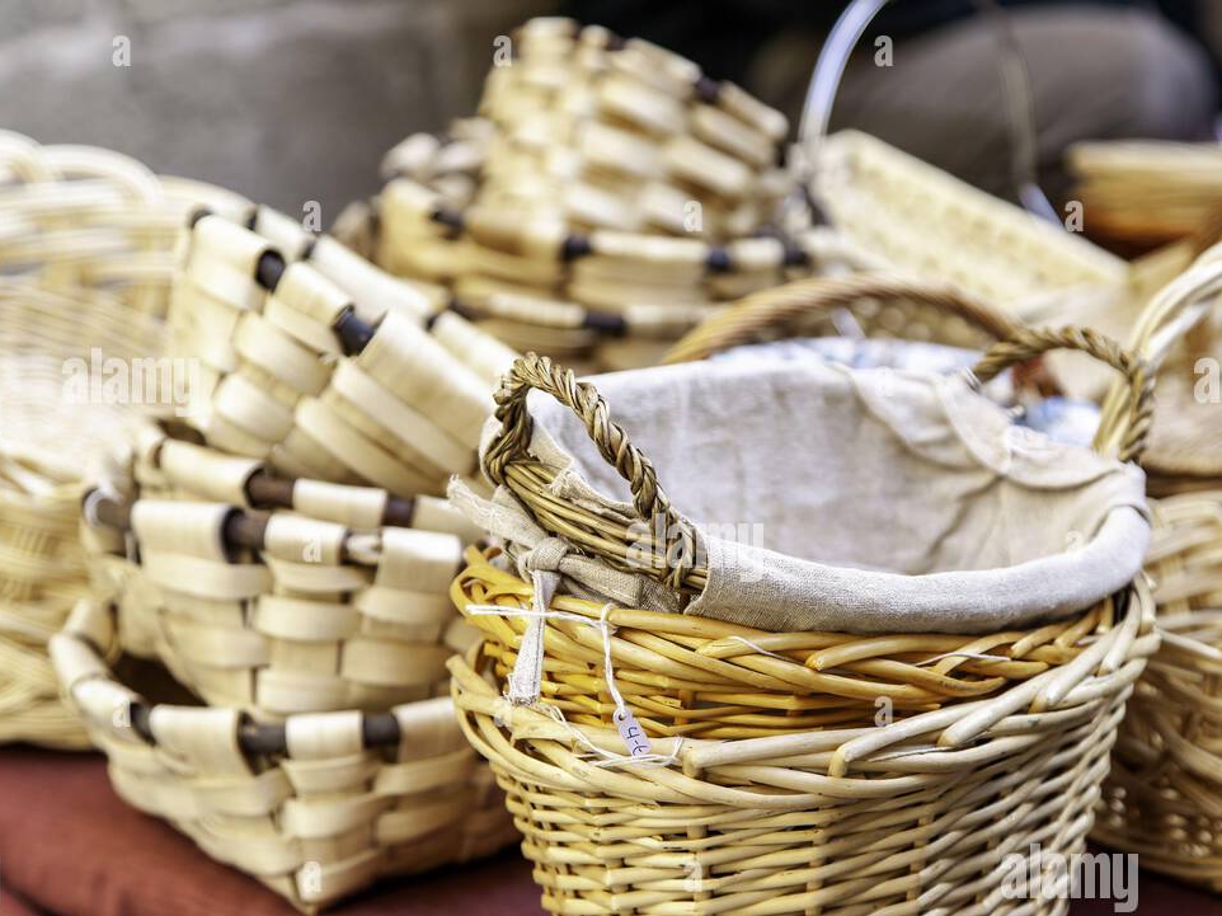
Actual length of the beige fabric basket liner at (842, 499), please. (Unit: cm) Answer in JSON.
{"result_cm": 37.6}
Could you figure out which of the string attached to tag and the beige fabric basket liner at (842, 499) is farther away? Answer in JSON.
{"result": "beige fabric basket liner"}
